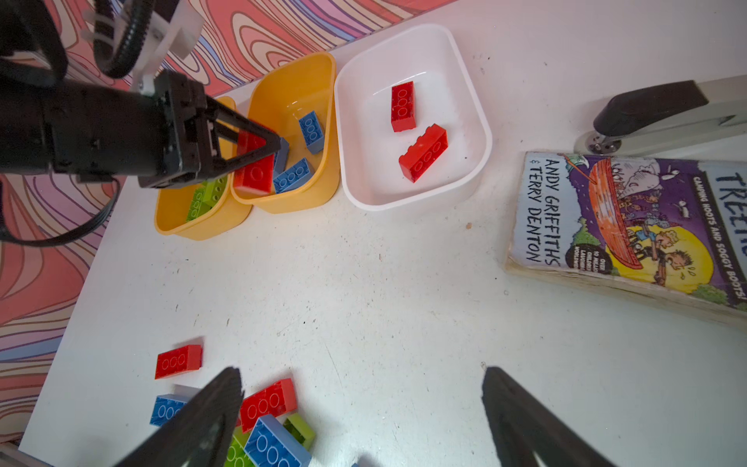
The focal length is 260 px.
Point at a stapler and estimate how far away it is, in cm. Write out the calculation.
Location: (639, 133)
Edge pixels: (655, 85), (668, 149)
Size in the image = sqrt((668 - 655)^2 + (149 - 85)^2) = 65 px
Real size ≈ 5.9 cm
Distance = focal length * real size / size in the image = 260 * 5.9 / 65 = 23.6 cm
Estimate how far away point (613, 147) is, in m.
0.261
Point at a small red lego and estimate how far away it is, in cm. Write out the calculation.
Location: (432, 143)
Edge pixels: (403, 173), (444, 129)
Size in the image = sqrt((444 - 403)^2 + (173 - 129)^2) = 60 px
Real size ≈ 7.0 cm
Distance = focal length * real size / size in the image = 260 * 7.0 / 60 = 30.3 cm
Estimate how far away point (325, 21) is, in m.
0.512
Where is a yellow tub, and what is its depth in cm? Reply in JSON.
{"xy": [294, 91], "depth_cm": 47.6}
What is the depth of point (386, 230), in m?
0.339
